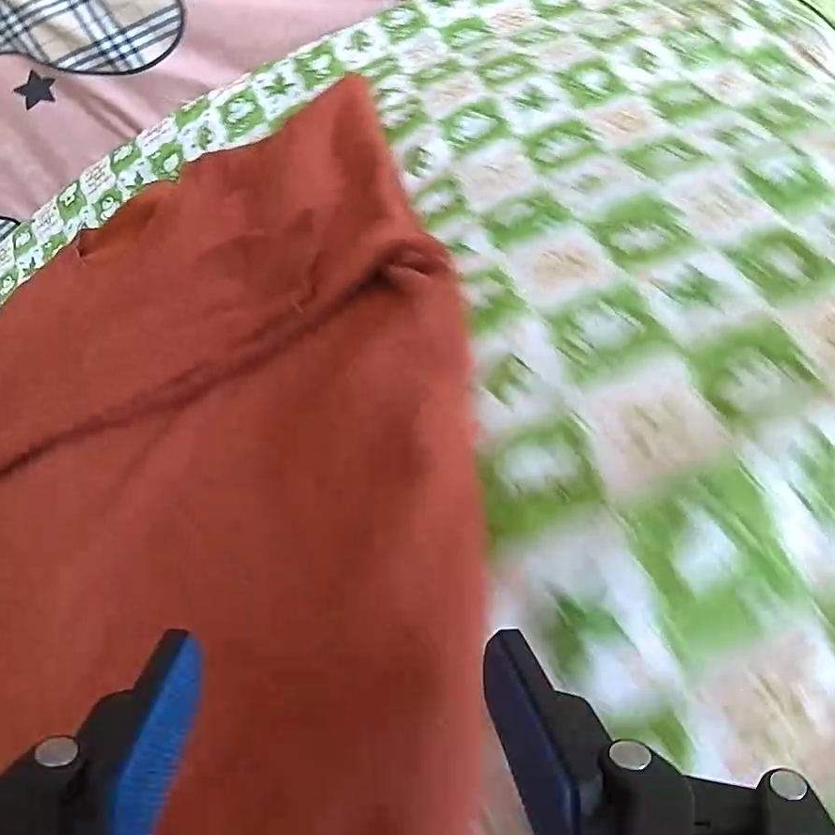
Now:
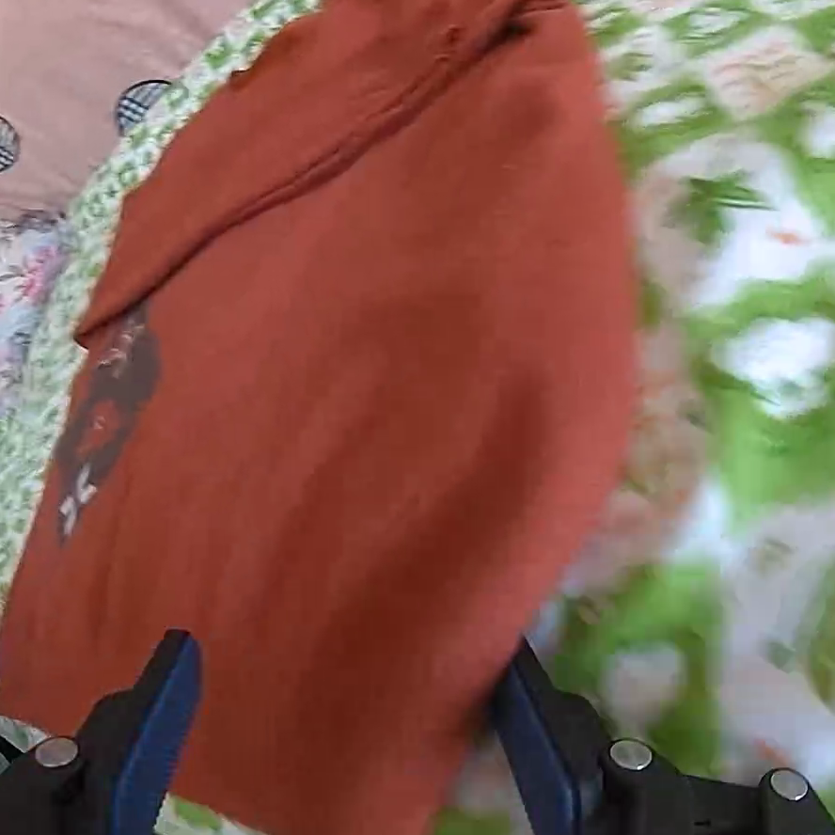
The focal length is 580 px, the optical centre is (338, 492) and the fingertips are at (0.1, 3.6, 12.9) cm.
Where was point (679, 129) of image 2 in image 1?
[549, 488]
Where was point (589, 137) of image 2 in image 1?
[452, 475]
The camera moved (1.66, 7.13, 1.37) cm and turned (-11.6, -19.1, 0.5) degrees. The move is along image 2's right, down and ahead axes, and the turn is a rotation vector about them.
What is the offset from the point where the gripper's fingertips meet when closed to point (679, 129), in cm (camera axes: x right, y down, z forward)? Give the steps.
Same point in image 1: (549, 488)
Lens distortion: too large to triangulate
Depth by eye ≈ 11.8 cm
Right of the camera ≈ 9.6 cm
Down from the camera ≈ -10.2 cm
Offset = (right, down, depth) - fingertips = (9.6, -10.2, 11.8) - (0.1, 3.6, 12.9) = (9.5, -13.8, -1.1) cm
Would the fingertips close on that exact spot? no
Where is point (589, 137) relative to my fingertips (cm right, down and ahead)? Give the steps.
Same point in image 1: (452, 475)
Lens distortion: too large to triangulate
Depth by eye ≈ 13.5 cm
Right of the camera ≈ 7.4 cm
Down from the camera ≈ -10.4 cm
Offset = (right, down, depth) - fingertips = (7.4, -10.4, 13.5) - (0.1, 3.6, 12.9) = (7.3, -14.0, 0.6) cm
Would the fingertips close on that exact spot? no
